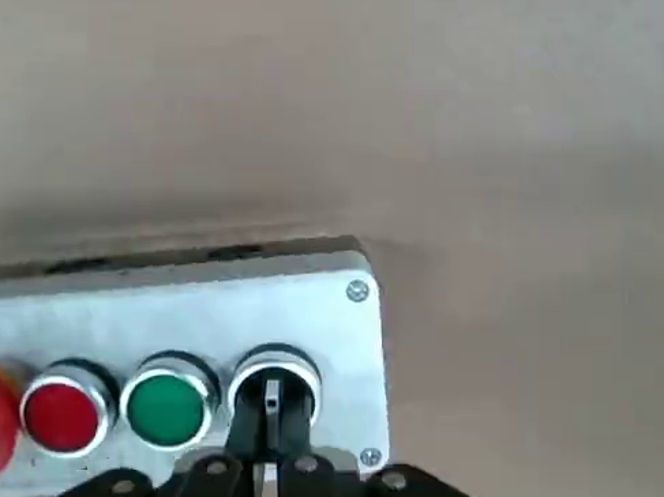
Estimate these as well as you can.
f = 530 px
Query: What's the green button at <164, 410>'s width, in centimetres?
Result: 2 cm.
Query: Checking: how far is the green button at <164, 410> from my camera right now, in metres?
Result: 0.16 m.
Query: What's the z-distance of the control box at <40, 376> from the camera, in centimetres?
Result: 16 cm.
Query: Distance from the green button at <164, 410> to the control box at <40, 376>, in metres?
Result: 0.04 m.
